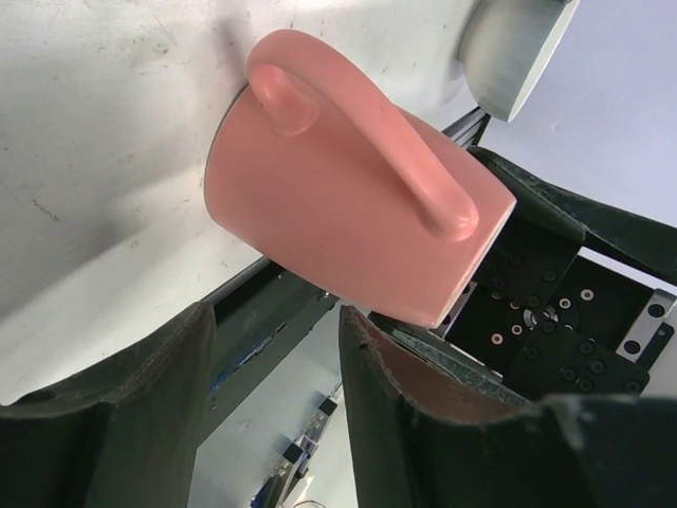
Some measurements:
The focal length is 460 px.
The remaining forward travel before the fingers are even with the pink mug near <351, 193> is 3.5 centimetres.
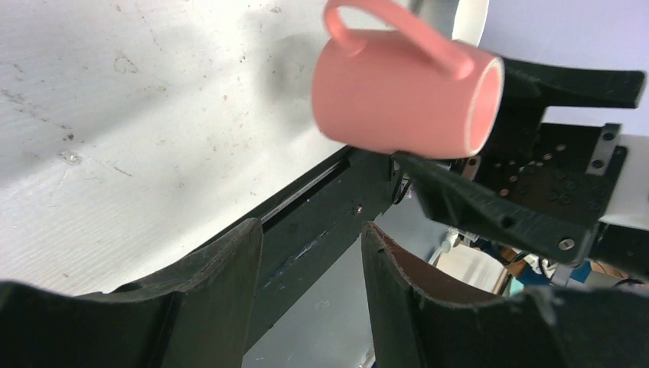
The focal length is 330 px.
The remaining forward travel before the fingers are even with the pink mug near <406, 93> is 7.8 centimetres.
